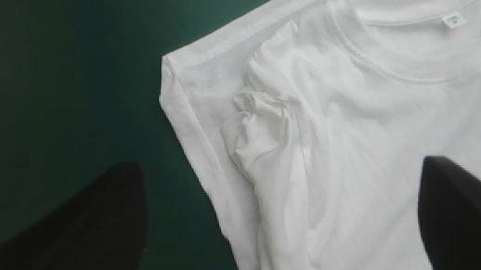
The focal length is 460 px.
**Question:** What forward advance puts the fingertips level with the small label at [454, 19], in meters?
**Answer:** 0.279 m

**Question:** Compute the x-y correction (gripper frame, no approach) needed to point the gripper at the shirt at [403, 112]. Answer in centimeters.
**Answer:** 10.2 cm to the right and 9.3 cm down

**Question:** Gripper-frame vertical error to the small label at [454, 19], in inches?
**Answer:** 1.0 in down

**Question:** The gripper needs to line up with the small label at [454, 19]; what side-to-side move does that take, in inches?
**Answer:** 5.9 in to the right

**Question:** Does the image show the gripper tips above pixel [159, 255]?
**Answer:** yes

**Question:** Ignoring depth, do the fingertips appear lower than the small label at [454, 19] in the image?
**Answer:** yes

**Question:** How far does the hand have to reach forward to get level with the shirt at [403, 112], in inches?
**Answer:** 9.3 in

